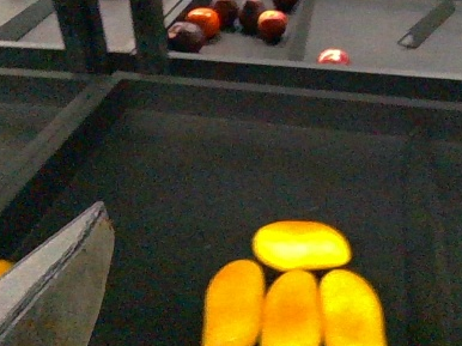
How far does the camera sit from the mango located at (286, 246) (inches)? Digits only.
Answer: 22.8
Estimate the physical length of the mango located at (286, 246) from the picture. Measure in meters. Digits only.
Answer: 0.118
